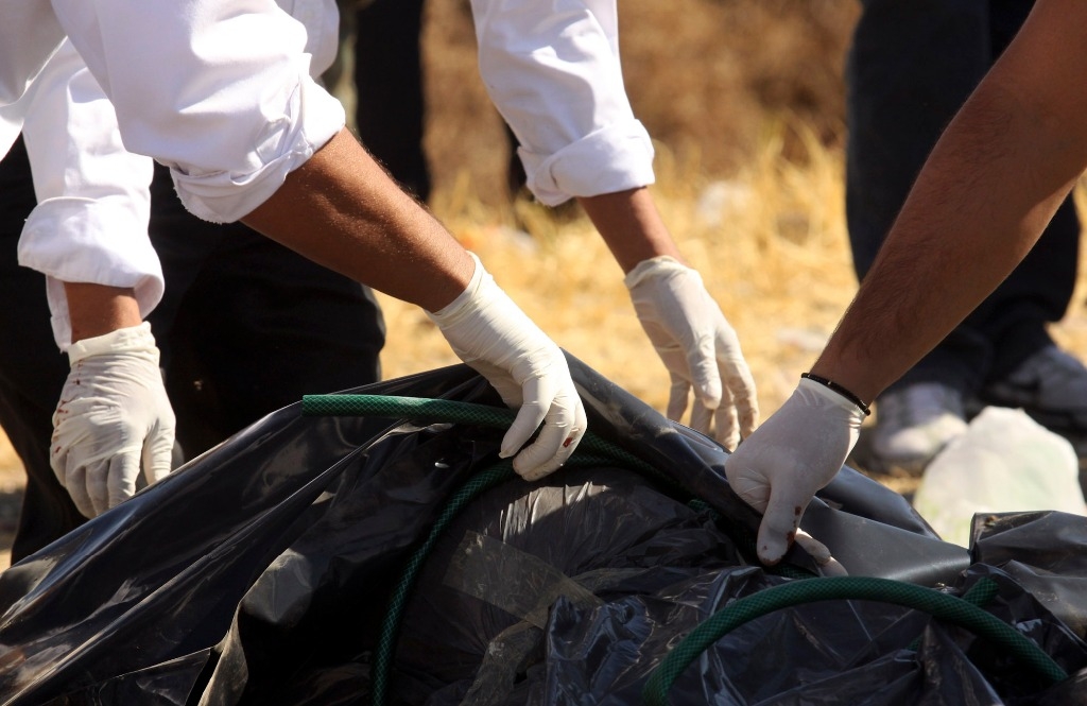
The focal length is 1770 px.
[request] How far is the black wristband from me, looking through this camera (feet)? Roughly is fine. Leave out the unit.
[reply] 5
[request] distance camera the white sneaker seen at [916, 425]
Report lengths in feet. Roughly is fine. Leave out the unit.
[reply] 8
[request] How much distance lies between the white sneaker seen at [916, 425] and the surface at [114, 424], point to point (feet)? Roughly is fine. Leave out the unit.
[reply] 4
[request] Is the surface at [114, 424] further back in the scene than the surface at [1054, 589]? True or false?
[reply] True.
